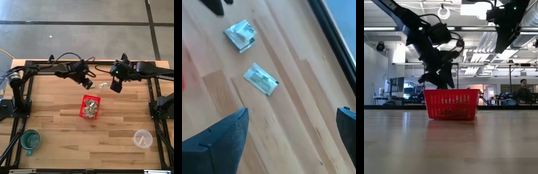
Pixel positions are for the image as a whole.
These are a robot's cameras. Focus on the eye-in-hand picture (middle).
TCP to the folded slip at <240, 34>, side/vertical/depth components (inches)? Left 3.4 inches, then up 1.7 inches, then forward 8.8 inches.
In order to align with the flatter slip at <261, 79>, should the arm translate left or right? Left.
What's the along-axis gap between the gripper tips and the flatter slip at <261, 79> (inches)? 7.7 inches.
